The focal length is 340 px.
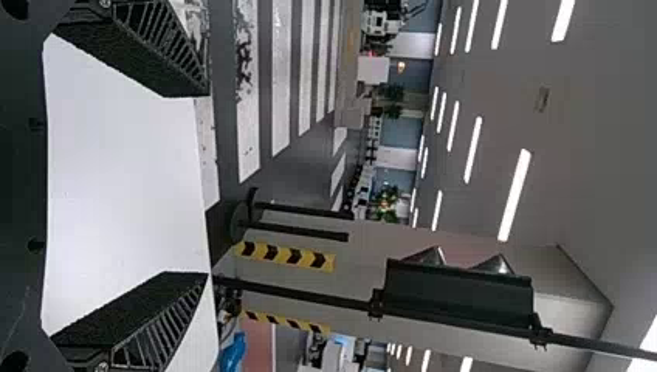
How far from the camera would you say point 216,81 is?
2.101 metres

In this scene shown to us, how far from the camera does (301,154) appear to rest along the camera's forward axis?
4378 mm

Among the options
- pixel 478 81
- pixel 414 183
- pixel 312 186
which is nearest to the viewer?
pixel 312 186

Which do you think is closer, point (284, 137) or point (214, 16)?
point (214, 16)

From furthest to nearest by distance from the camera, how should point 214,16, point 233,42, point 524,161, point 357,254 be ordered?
point 524,161 → point 357,254 → point 233,42 → point 214,16

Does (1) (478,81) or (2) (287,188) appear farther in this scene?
(1) (478,81)

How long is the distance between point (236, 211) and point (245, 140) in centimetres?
56.3

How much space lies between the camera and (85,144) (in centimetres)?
39.8

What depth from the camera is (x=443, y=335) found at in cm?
252.0

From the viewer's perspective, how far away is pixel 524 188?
149.89 inches

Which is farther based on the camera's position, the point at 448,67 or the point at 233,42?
the point at 448,67

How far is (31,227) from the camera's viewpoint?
121mm

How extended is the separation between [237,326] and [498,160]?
4.045 metres

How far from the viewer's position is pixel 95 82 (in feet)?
1.312

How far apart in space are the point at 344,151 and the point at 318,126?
3.592 metres

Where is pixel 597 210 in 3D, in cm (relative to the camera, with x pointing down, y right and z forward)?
(19.2, 201.7, 249.9)

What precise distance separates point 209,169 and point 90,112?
1827 mm

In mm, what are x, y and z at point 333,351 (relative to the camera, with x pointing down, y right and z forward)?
(3378, 105, 6777)

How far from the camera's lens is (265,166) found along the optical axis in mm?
3150

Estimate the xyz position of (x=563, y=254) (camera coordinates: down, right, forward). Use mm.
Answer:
(593, 1970, 2799)

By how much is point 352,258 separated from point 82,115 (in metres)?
2.368

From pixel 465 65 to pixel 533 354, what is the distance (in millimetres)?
6907

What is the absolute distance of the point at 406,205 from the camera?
14787 millimetres
